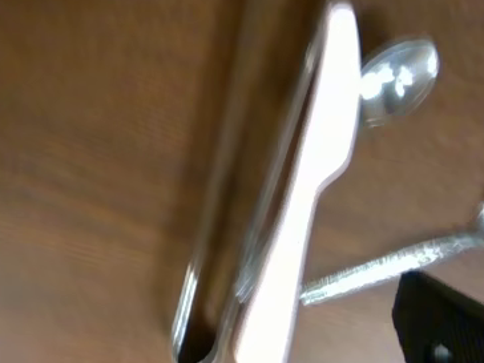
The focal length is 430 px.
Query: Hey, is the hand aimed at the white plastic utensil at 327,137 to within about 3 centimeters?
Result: no
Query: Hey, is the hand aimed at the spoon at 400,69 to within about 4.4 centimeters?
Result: no
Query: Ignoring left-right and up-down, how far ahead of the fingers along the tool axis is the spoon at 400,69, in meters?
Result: 0.108 meters
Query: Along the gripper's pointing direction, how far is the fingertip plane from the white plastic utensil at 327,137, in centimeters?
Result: 10.8 centimeters
